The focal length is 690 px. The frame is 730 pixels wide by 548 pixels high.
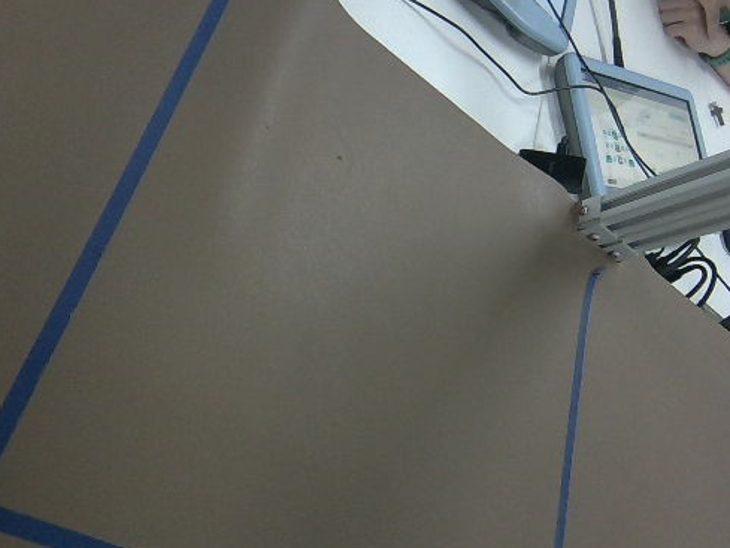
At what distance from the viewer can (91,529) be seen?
32.9cm

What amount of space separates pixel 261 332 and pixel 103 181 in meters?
0.125

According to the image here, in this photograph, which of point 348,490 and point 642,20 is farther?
point 642,20

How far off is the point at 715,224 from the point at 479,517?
31.0cm

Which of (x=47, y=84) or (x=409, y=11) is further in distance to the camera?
(x=409, y=11)

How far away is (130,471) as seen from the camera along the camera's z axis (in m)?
0.347

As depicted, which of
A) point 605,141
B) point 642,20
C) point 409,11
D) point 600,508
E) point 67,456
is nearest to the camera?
point 67,456

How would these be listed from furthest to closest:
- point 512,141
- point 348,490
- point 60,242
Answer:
point 512,141
point 348,490
point 60,242

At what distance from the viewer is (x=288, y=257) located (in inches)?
17.26

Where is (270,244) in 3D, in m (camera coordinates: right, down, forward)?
(-0.059, -0.019, 0.432)

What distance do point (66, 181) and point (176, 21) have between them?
13.4cm

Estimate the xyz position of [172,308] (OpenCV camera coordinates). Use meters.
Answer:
(-0.107, 0.019, 0.381)

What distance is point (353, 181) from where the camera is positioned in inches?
19.20

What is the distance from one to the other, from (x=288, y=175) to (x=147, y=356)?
155mm

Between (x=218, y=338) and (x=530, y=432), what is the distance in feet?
0.886

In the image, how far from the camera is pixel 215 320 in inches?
15.60

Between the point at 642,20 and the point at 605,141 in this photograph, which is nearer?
the point at 605,141

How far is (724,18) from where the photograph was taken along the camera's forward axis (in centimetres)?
108.8

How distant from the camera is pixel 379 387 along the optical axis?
45.9 centimetres

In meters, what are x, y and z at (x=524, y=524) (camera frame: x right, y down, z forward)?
(0.116, 0.183, 0.513)

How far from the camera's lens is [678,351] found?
70.6 cm

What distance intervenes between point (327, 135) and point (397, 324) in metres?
0.141

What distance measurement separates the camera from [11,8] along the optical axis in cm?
36.4
